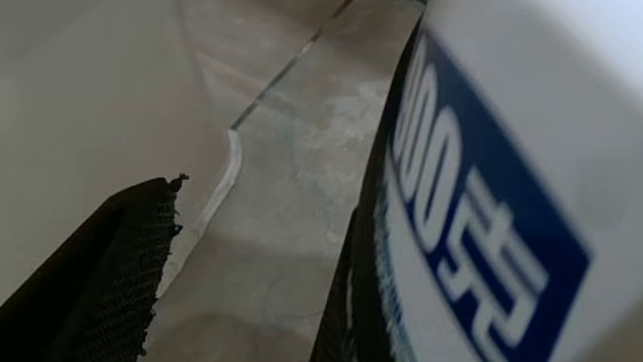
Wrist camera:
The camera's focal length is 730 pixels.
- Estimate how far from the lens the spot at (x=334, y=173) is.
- 34.5 cm
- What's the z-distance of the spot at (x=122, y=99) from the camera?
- 22.9 cm
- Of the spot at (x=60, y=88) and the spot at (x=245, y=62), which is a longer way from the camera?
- the spot at (x=245, y=62)
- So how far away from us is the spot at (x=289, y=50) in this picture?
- 39.5 cm
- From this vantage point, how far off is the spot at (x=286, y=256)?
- 30.8 cm
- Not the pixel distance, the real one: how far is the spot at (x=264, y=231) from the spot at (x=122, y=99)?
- 10.4 cm
